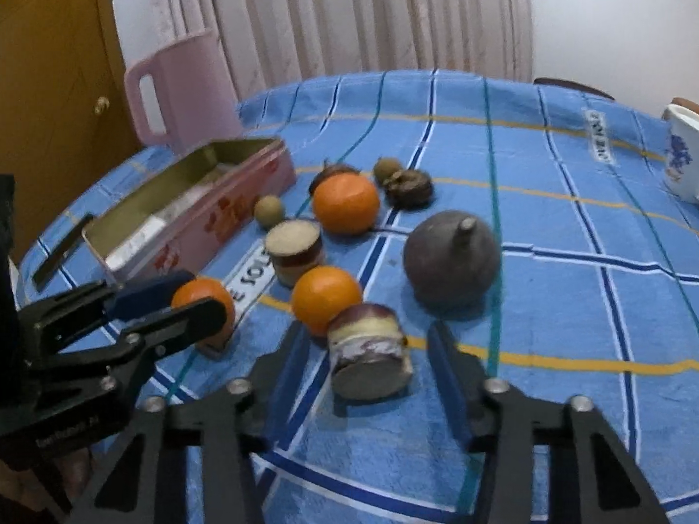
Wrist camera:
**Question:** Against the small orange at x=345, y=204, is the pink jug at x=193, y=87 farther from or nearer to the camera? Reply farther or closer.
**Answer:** farther

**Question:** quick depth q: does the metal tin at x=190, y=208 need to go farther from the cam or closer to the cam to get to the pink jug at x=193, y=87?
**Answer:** farther

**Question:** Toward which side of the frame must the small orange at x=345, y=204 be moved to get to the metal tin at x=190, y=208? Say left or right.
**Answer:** left

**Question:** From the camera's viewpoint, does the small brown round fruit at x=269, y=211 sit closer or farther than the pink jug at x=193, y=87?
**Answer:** closer

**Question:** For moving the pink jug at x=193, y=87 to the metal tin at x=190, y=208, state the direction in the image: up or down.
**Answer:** down

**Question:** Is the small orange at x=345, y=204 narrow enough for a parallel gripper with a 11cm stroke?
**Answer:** yes

